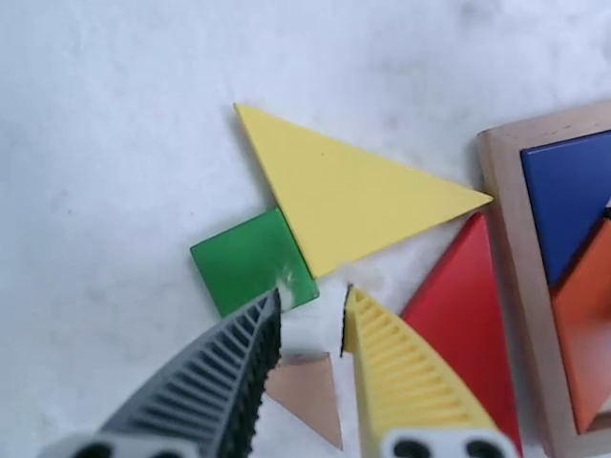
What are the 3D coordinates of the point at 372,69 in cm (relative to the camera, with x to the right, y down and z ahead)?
(2.5, -5.9, 15.9)

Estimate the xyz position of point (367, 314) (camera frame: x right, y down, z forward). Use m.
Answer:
(0.018, 0.024, 0.122)

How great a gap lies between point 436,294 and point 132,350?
0.115m

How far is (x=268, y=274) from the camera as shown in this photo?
0.156 metres

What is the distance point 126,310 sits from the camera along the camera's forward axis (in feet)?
0.540

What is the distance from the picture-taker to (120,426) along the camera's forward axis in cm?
8.2

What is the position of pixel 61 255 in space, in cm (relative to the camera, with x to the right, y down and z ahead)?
(-9.2, 1.0, 16.5)

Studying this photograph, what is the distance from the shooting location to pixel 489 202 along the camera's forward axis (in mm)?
158

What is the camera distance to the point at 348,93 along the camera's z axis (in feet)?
0.525

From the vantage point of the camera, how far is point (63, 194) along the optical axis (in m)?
0.164

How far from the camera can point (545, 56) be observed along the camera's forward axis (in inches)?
6.20

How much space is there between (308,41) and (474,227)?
91mm

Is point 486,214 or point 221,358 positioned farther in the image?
point 486,214

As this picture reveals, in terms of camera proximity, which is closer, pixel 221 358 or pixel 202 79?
pixel 221 358

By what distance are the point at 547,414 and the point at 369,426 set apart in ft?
0.348

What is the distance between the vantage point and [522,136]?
155mm

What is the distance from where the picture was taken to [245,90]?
16.1cm

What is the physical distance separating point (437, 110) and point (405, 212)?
40 millimetres

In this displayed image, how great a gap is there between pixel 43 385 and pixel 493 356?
0.168 meters

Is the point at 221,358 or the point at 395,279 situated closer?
the point at 221,358

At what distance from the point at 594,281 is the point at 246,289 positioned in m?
0.125
